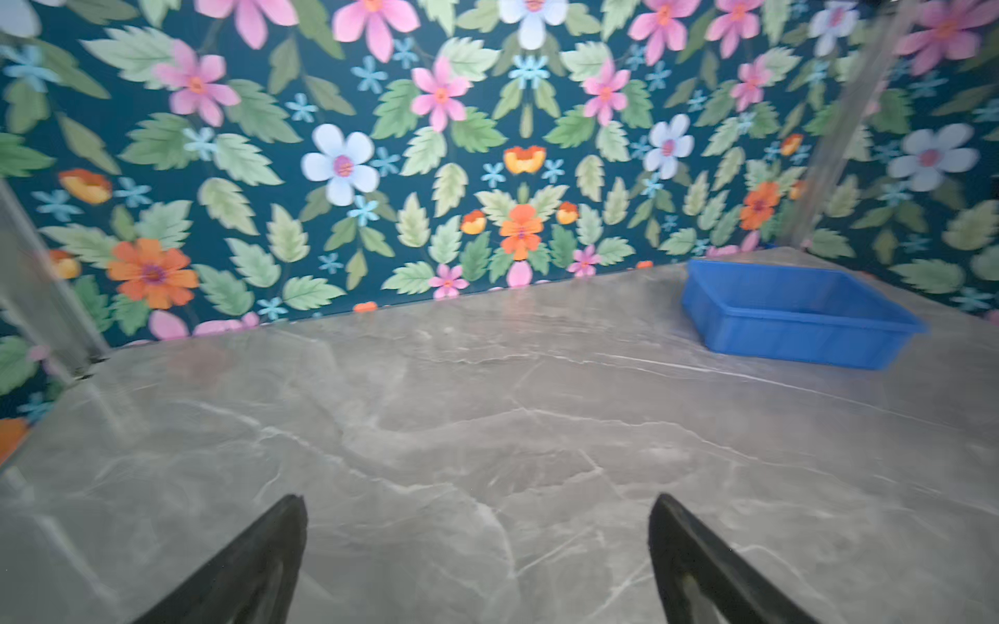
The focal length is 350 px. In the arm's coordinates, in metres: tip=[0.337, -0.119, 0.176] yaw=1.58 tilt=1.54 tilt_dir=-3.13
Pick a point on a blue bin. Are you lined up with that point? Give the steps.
Blue bin: at (765, 317)
Going straight down, the gripper lands: below the image
Gap right in the image ~ 0.321 m
Gap up in the image ~ 0.278 m
Image right, in the arm's axes = (cos(yaw), sin(yaw)) = (cos(1.58), sin(1.58)) = (-0.009, 1.000)
Image up, in the arm's axes = (-sin(yaw), cos(yaw)) = (-1.000, -0.009)
Move = gap right * image right + gap up * image up = 0.321 * (-0.009, 1.000) + 0.278 * (-1.000, -0.009) = (-0.281, 0.318) m
Target = tip + move = (0.337, -0.119) + (-0.281, 0.318) = (0.056, 0.199) m
Length of the move = sqrt((-0.281)**2 + 0.318**2) = 0.424 m
Lined up (within 0.02 m)? 0.424 >= 0.02, so no
